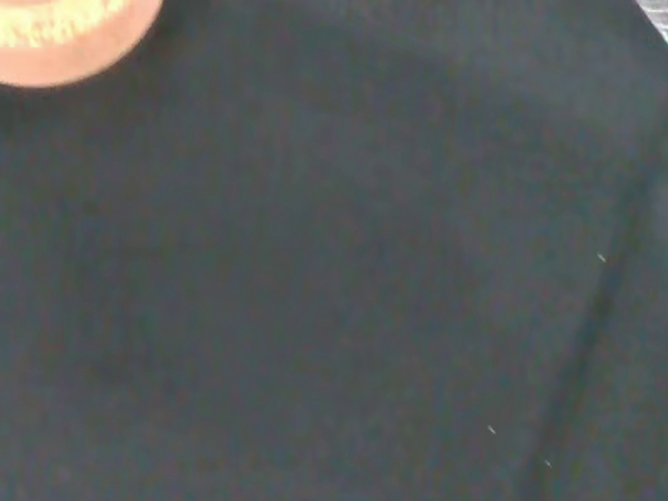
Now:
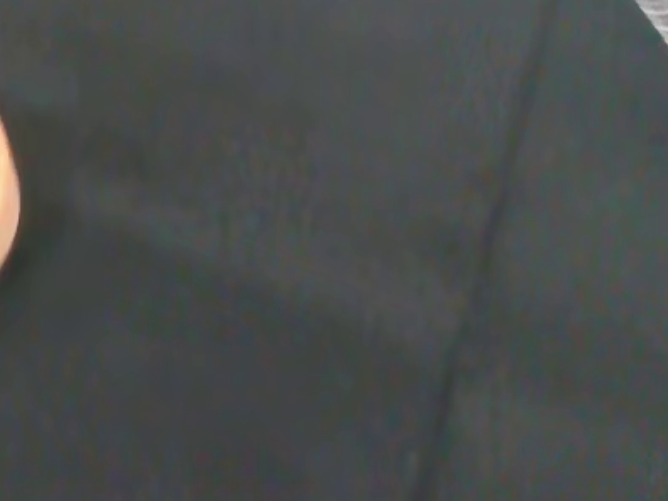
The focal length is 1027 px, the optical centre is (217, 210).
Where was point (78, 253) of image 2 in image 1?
[230, 16]
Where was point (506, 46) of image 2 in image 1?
out of view
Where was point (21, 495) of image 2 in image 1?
[173, 267]
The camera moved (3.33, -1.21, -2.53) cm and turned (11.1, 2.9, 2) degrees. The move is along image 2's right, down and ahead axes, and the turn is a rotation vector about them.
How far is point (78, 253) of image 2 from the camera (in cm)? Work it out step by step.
Match in image 1: (230, 16)
Lens distortion: small
With the camera's turn undone = (230, 16) rotated by (-11.1, -2.9, -2) degrees = (175, 218)
Shift in x = 175 - 78 = 97 px
Pixels from centre = 175 - 217 = -42 px
Depth = (focal length * move right - pixels from centre * move ahead) / shift = (1027 * 3.33 - (-42) * (-2.53)) / 97 = (3419.91 - 106.26) / 97 = 3313.65 / 97 = 34.2 cm
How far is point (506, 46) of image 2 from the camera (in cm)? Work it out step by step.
Match in image 1: out of view, so can't triangulate
Depth by eye ≈ 38.8 cm
